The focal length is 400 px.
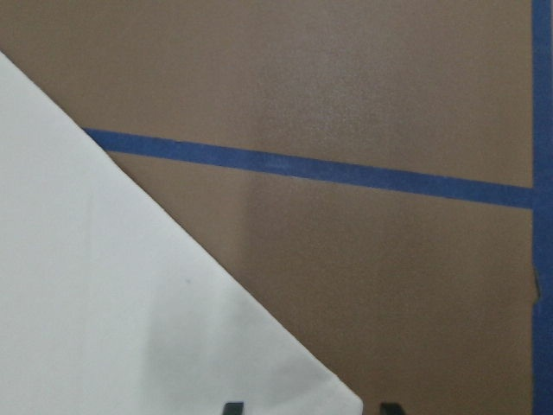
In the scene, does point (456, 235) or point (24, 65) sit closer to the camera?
point (456, 235)

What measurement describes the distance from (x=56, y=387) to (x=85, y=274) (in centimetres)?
4.6

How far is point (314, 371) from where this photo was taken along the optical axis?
16.1cm

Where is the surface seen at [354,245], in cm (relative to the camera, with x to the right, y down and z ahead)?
(3.4, 1.7, 17.4)

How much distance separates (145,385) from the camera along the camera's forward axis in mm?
161

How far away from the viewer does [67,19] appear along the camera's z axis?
0.691 ft

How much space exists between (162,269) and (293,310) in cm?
6.0

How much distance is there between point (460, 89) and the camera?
0.631 ft

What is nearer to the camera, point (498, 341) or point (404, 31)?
point (498, 341)

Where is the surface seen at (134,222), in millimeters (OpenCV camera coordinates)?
(-64, 7, 180)

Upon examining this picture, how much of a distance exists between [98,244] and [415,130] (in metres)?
0.153

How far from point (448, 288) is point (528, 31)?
0.137m

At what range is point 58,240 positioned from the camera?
17.9 cm

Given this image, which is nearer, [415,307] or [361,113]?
[415,307]

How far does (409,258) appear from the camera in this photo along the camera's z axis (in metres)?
0.172

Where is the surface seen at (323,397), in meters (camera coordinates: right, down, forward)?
(0.018, 0.075, 0.157)

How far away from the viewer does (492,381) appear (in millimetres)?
158

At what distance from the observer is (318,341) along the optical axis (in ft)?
0.539

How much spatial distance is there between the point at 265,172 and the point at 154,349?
0.294 ft

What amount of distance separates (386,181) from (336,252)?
0.040 m

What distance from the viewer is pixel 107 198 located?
183 mm
